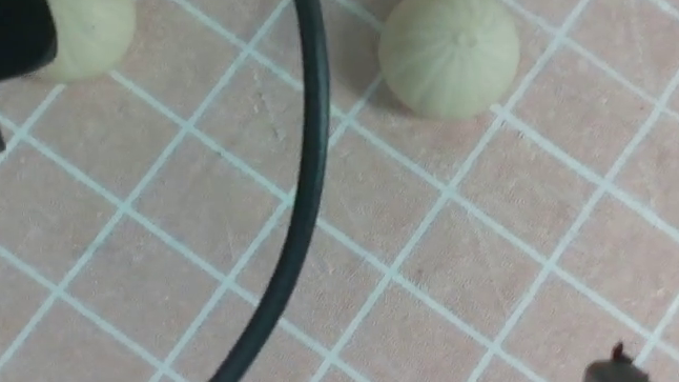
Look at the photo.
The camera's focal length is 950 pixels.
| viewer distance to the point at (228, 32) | 37.8 cm |
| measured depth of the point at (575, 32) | 39.7 cm |
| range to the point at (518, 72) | 39.1 cm |
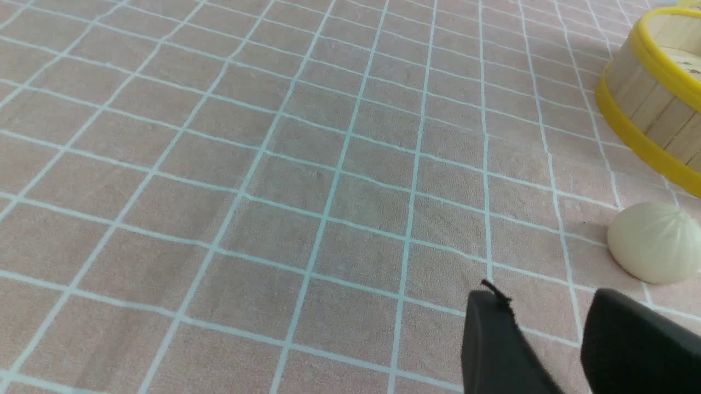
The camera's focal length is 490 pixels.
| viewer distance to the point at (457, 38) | 47.6 cm |
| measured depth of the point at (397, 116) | 35.9 cm |
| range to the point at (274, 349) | 21.3 cm |
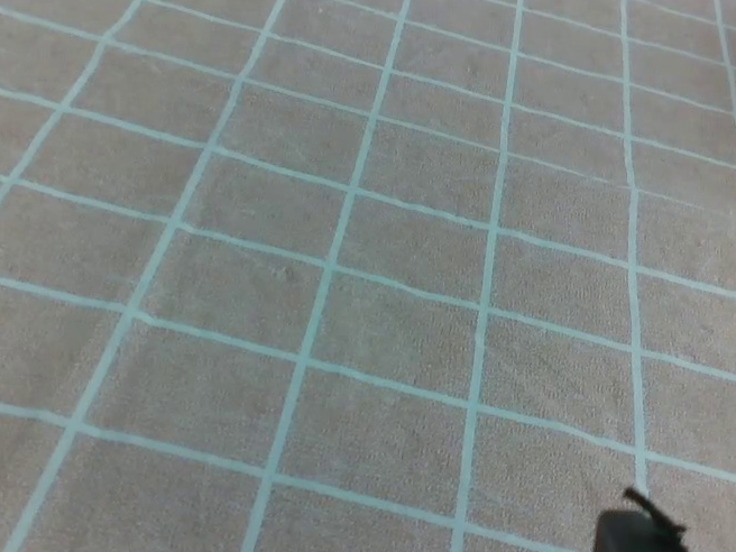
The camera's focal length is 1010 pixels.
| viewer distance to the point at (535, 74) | 41.8 cm |
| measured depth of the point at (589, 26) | 46.3 cm |
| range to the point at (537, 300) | 31.5 cm |
